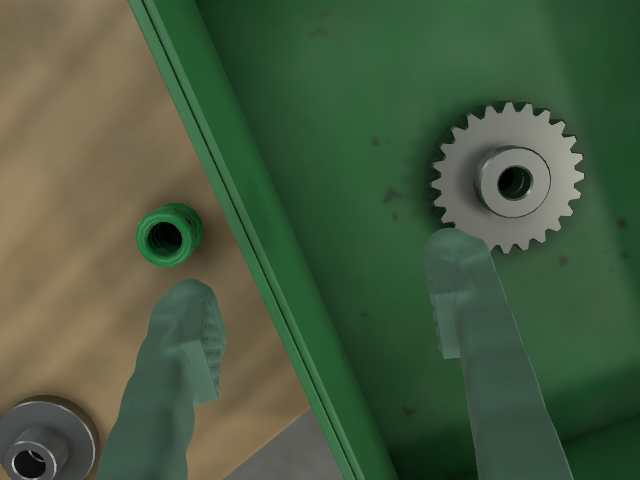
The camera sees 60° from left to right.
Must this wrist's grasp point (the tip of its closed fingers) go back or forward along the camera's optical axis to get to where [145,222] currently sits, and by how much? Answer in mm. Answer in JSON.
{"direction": "forward", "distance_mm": 194}

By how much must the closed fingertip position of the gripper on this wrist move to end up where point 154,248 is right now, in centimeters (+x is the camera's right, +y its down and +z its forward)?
(-11.4, -1.1, 20.7)

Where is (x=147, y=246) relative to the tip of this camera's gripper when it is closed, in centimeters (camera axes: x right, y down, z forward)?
(-11.7, -1.2, 20.0)

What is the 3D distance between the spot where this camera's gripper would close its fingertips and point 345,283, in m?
0.144

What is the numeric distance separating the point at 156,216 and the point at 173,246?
4.3cm

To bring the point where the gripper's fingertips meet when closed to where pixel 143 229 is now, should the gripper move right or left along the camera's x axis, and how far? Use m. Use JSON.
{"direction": "left", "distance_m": 0.118}

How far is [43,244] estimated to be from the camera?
0.410 m

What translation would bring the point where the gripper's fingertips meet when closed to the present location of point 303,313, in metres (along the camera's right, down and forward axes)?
(-0.008, 0.016, 0.069)

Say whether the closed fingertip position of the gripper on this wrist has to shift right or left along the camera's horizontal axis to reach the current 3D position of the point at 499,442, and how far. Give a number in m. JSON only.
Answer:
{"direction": "right", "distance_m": 0.026}

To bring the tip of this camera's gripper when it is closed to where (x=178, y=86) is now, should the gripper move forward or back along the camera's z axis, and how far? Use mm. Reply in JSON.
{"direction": "forward", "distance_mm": 27}

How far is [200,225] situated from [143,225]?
4.4 cm

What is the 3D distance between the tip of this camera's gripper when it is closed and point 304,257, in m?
0.140

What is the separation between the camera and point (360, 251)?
1.022ft

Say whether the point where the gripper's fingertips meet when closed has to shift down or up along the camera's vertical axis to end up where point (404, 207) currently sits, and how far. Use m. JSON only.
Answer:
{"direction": "up", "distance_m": 0.034}

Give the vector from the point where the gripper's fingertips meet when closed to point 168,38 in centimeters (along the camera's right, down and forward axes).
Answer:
(-5.4, -8.8, 2.3)

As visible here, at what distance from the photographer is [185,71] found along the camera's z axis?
7.84 inches

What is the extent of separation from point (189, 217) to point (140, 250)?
39 mm

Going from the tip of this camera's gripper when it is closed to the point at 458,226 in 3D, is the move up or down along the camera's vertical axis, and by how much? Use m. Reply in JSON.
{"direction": "up", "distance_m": 0.024}

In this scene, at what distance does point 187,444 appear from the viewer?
0.120 metres

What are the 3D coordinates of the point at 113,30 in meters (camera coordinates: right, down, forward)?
(-0.140, -0.142, 0.375)
